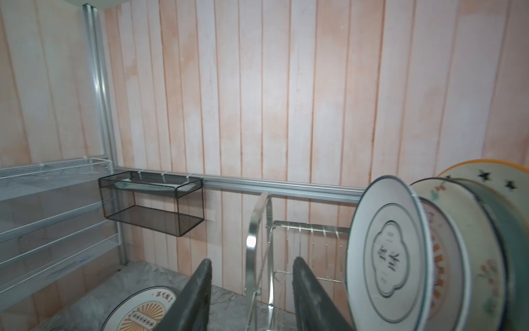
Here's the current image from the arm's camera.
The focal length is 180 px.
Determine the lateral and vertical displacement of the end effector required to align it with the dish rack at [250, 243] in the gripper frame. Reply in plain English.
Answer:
Move 0.1 centimetres right and 10.2 centimetres down.
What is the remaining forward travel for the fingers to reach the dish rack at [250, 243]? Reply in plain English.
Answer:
Estimated 10.3 centimetres.
